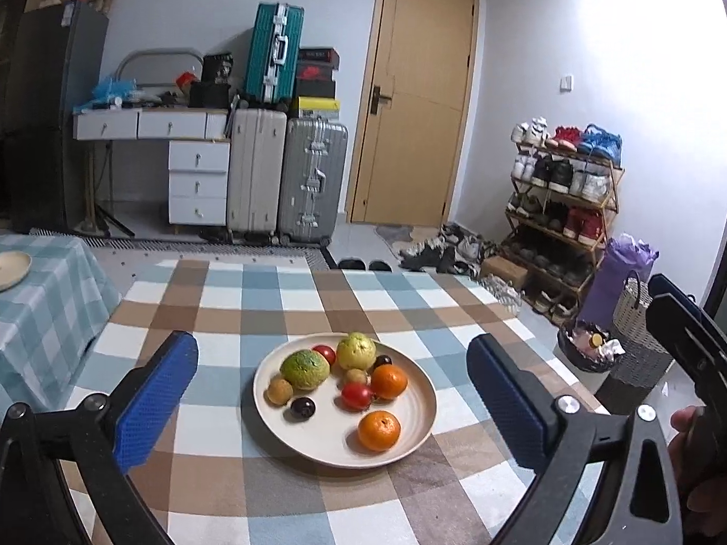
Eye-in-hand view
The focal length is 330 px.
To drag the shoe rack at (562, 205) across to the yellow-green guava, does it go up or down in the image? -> Down.
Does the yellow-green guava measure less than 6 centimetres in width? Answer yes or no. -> Yes.
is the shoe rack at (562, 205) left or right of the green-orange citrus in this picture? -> Right.
